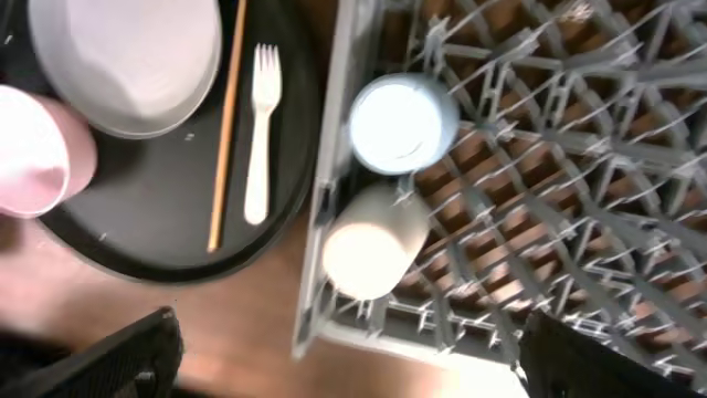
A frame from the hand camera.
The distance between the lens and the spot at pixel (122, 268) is 389 mm.
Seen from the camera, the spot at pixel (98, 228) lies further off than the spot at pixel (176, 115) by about 56 mm.
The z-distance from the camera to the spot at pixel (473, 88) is 289 mm.
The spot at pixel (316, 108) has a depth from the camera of 314 mm.
